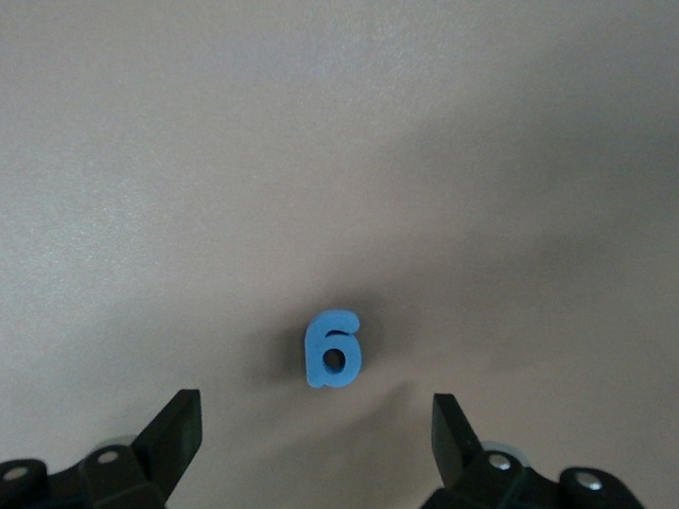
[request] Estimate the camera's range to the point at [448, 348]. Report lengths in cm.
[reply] 18.3 cm.
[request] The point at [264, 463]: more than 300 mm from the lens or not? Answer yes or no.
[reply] No.
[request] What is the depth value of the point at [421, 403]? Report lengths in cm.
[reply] 18.7 cm.
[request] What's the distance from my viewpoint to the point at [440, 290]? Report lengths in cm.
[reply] 17.8 cm.
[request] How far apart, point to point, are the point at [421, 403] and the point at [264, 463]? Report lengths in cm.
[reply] 7.8 cm.
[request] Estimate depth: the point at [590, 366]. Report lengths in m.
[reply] 0.186 m.
